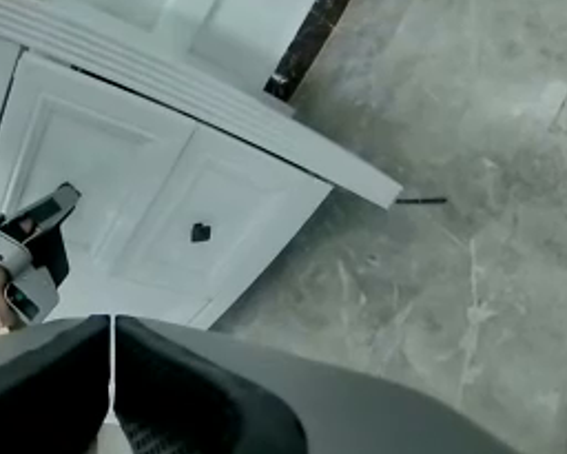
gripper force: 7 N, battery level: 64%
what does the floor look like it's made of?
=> it looks like grey marble or a marble-look tile with pale veins.
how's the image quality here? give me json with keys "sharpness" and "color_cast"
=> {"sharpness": "a bit soft and blurry", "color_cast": "cool, slightly green"}
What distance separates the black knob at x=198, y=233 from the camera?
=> roughly 48.9 centimetres
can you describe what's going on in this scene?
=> the camera is looking at a white cabinet with panelled doors, tilted in the frame, next to a grey veined floor. the dark gripper fills the bottom edge, and another gripper-like device pokes in from the left near the cabinet.
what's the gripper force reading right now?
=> 7 N
